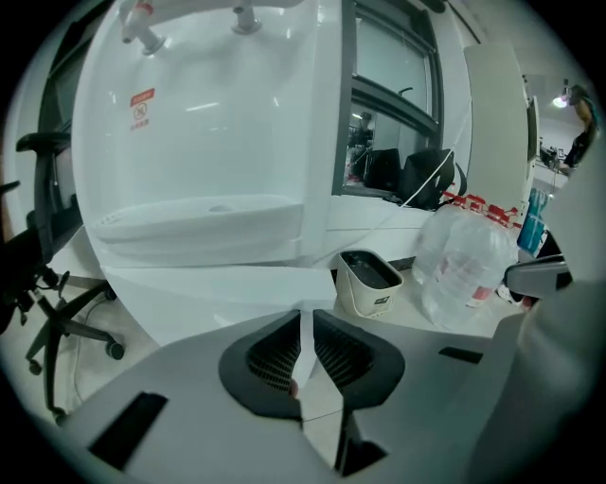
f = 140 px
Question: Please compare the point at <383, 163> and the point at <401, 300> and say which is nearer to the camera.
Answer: The point at <401, 300>

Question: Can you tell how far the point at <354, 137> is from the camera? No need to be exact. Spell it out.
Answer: Ninety centimetres

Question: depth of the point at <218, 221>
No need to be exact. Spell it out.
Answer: Nine centimetres

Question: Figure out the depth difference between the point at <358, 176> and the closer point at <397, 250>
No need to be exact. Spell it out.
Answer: Forty-six centimetres

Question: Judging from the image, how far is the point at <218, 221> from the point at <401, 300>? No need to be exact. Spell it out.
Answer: Seventy-five centimetres

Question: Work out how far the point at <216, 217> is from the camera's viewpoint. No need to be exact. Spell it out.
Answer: Nine centimetres

